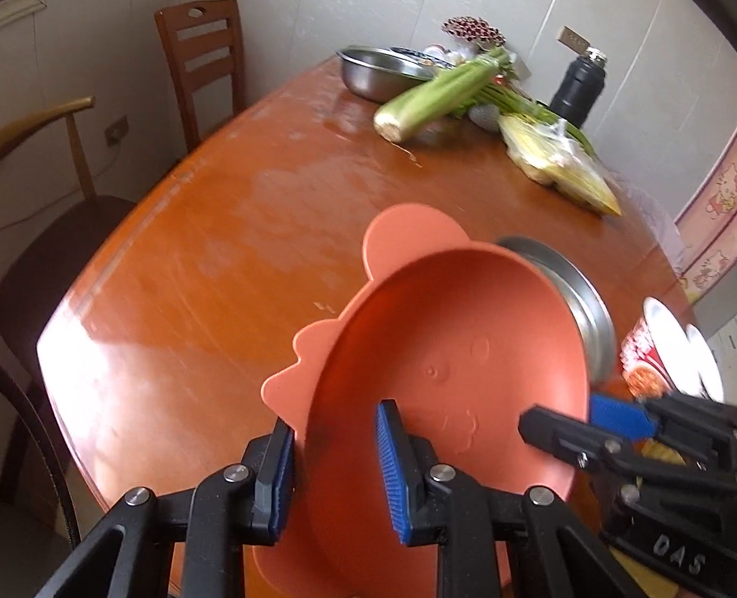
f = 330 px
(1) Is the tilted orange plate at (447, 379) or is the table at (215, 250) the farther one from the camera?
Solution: the table
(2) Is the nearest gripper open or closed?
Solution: Open
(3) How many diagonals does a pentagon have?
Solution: A pentagon has five diagonals.
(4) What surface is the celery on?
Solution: A glossy brown wooden table
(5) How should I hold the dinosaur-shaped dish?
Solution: Grip it firmly by the rim
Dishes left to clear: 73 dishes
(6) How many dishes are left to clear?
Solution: 73 dishes
